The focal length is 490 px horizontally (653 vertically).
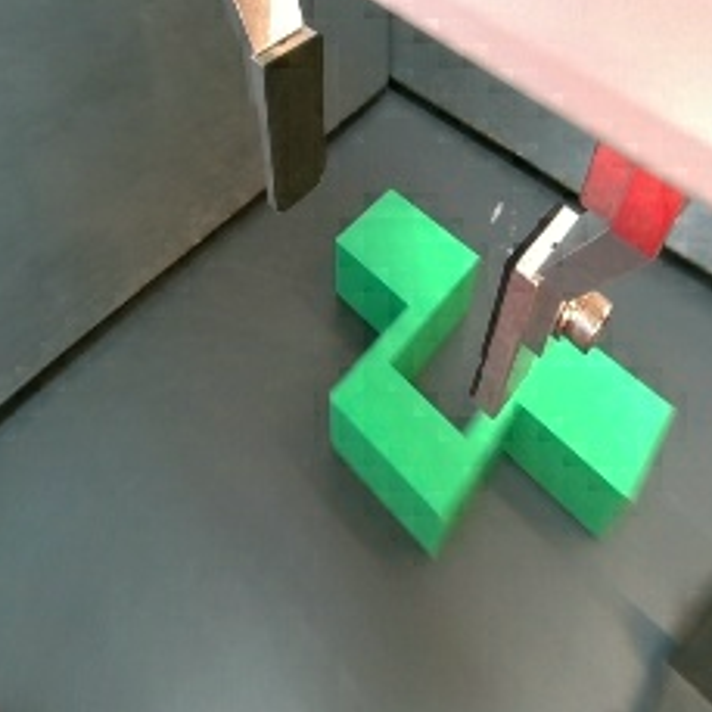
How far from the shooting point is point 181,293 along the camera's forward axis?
276 mm

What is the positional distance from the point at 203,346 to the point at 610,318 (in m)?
0.23

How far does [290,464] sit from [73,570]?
0.10 m

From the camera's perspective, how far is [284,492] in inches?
8.66

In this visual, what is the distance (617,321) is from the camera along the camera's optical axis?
27.2 centimetres

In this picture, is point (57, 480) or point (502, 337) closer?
point (502, 337)

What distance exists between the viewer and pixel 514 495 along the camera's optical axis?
22.1cm

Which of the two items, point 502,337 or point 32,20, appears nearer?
point 502,337

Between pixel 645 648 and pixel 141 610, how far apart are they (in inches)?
7.98

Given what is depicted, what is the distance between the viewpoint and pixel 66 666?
0.18 metres

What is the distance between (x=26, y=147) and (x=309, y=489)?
0.18 m

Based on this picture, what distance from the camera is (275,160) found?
0.526 ft

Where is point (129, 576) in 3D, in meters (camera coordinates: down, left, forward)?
(0.069, 0.095, 0.200)

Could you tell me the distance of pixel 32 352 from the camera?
23.7 centimetres

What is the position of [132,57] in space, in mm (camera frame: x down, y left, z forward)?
(-120, 120, 262)

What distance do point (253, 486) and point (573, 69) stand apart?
188 mm

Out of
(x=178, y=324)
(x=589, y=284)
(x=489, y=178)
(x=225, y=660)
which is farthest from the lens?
(x=489, y=178)

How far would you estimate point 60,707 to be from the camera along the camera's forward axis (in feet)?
0.58

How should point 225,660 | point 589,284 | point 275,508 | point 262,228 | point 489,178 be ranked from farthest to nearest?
point 489,178 → point 262,228 → point 275,508 → point 225,660 → point 589,284

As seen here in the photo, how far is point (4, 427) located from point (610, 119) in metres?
0.27

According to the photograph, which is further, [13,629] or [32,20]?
[32,20]

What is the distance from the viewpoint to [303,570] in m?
0.20

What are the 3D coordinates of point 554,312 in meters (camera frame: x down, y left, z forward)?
(-0.008, -0.047, 0.116)
